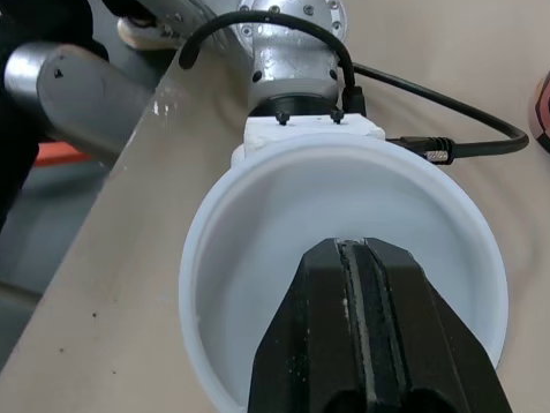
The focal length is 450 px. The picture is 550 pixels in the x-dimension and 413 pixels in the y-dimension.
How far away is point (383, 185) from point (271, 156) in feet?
0.086

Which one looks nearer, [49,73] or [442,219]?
[442,219]

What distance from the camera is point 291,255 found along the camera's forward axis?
0.342 ft

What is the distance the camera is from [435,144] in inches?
6.77

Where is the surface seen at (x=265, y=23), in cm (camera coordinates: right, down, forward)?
(-0.4, -8.9, 22.2)

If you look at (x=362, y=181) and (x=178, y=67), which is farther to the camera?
(x=178, y=67)

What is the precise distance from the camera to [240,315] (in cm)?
9.8

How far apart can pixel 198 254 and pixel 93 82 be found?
0.381 meters

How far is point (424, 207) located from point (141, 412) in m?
0.190

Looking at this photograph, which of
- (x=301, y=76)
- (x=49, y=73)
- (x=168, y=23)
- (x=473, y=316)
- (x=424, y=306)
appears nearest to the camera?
(x=424, y=306)

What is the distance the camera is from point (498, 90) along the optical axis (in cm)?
26.9

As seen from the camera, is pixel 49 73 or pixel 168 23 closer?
pixel 168 23

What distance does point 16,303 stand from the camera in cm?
40.8

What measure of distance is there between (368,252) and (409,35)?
0.805 ft

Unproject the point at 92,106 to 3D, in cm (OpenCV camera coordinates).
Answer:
(-16.6, -9.1, 42.7)

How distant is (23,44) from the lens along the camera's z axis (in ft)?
1.333

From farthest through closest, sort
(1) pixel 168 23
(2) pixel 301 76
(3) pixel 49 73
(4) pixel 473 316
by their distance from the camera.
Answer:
(3) pixel 49 73 → (1) pixel 168 23 → (2) pixel 301 76 → (4) pixel 473 316

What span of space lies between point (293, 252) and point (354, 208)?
0.017 meters

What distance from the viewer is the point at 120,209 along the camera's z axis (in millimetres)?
261

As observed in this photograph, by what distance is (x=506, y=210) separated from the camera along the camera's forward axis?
0.246 metres

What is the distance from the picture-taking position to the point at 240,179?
9.9 cm

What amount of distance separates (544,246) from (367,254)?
0.211m

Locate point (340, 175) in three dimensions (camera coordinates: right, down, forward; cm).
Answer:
(1.5, -0.7, 10.1)
